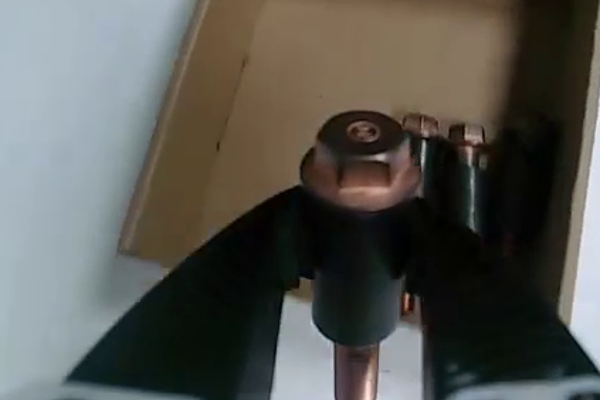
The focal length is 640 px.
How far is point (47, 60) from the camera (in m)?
0.31
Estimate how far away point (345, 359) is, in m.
0.15
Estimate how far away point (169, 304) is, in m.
0.10
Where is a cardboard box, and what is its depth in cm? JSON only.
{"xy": [343, 3], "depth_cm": 30.0}
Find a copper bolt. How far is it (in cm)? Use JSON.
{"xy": [356, 365], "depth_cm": 15.0}
